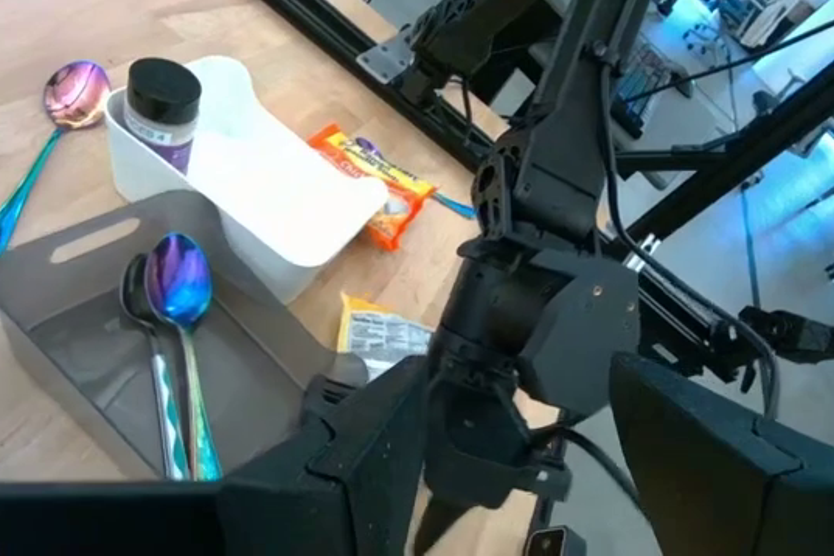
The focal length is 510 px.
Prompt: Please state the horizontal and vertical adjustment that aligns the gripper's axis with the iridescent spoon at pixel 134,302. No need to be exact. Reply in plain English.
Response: Move 25 centimeters left and 8 centimeters down.

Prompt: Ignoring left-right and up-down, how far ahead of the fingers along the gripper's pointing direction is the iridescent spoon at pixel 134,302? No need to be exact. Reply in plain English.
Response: The iridescent spoon at pixel 134,302 is 23 centimeters ahead.

